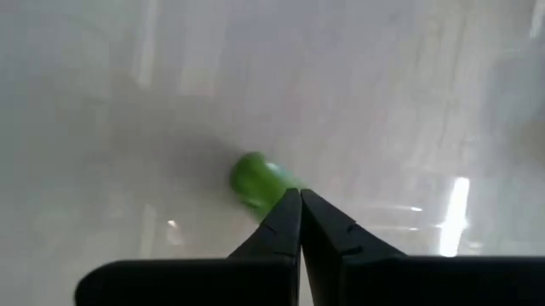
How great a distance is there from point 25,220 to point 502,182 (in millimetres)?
294

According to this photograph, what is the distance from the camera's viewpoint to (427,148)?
181 millimetres

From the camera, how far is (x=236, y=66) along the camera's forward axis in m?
0.134

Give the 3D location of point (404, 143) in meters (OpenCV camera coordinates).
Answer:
(0.081, -0.006, 0.174)

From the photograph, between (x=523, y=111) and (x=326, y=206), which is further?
(x=523, y=111)

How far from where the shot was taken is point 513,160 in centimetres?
21.2

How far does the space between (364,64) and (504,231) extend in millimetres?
183

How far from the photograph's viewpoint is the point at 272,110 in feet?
0.468

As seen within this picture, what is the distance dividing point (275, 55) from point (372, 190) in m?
0.098

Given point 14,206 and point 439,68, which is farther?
point 439,68

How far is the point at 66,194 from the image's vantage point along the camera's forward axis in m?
0.116

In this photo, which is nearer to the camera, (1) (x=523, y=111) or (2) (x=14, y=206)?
(2) (x=14, y=206)

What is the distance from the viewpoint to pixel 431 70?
175mm

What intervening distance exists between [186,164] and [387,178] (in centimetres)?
12.0

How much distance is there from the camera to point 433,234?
0.191 metres

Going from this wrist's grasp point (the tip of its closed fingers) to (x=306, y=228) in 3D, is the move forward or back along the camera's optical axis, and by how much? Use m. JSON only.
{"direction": "back", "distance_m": 0.024}

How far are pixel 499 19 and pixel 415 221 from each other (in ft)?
0.504

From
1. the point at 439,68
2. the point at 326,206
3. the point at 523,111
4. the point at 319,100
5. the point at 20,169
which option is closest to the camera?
the point at 326,206

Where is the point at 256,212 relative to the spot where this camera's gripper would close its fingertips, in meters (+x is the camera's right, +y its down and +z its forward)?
(-0.021, 0.012, 0.031)

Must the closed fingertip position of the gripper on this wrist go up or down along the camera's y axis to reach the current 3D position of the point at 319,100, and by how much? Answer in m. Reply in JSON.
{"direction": "up", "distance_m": 0.047}

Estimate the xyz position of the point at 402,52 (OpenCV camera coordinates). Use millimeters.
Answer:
(76, -62, 166)

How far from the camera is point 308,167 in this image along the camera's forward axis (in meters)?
0.153

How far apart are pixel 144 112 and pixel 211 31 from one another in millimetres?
49

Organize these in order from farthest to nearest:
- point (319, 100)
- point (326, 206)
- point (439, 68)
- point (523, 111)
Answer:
point (523, 111), point (439, 68), point (319, 100), point (326, 206)

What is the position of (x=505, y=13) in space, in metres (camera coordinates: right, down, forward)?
(0.161, -0.099, 0.193)

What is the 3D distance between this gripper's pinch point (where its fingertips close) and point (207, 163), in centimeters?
5.3

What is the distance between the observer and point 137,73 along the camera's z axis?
0.394 ft
